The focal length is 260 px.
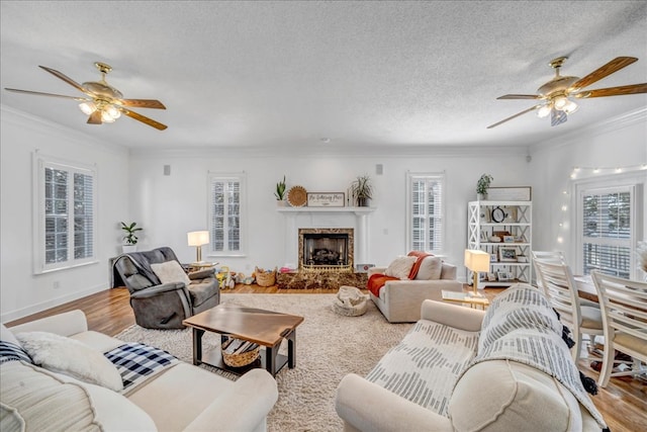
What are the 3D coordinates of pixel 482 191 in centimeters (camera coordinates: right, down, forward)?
(304, -46, 504)

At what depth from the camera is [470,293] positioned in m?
2.88

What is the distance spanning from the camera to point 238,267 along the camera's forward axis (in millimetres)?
5527

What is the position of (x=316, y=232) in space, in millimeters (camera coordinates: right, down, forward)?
(-135, 333, 5434)

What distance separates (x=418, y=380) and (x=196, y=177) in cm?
545

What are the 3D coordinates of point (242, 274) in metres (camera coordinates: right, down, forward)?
(-1.66, 1.20, 5.39)

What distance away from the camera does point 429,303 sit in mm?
2355

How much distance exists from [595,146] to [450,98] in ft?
8.88

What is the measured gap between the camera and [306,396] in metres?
1.99

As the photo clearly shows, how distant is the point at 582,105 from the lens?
328cm

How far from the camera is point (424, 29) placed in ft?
6.37

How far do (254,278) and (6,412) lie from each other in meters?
4.89

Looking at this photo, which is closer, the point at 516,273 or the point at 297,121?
the point at 297,121

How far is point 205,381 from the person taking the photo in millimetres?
1448

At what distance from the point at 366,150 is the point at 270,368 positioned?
440 centimetres

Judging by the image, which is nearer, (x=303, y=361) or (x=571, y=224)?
(x=303, y=361)

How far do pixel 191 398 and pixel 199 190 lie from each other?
488 cm

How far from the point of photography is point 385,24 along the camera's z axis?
1.89m

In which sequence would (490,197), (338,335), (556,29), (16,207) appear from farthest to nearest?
1. (490,197)
2. (16,207)
3. (338,335)
4. (556,29)

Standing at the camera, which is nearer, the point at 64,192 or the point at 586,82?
the point at 586,82

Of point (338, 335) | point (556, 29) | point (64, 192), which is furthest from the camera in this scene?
point (64, 192)

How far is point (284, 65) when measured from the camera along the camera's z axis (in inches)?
94.0

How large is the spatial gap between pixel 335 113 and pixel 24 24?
9.23ft
